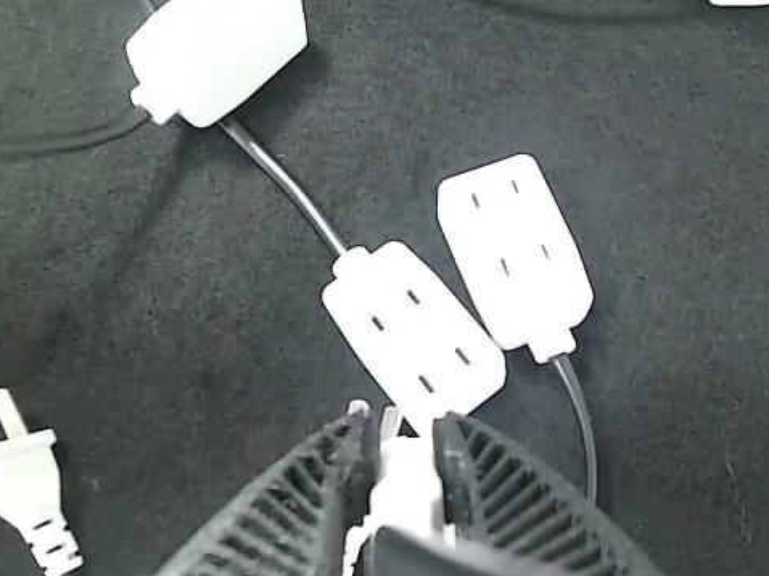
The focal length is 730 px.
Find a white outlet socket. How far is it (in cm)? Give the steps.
Pixel: (412, 340)
Edges: (363, 367), (453, 296)
Apparent size = √((453 - 363)² + (367 - 296)²) = 115 px
Actual size ≈ 3.0 cm
Distance from the camera = focal length · actual size / apparent size = 730 · 3.0 / 115 = 19.0 cm
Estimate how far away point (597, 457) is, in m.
0.198
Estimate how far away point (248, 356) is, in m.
0.209
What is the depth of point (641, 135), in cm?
22.3
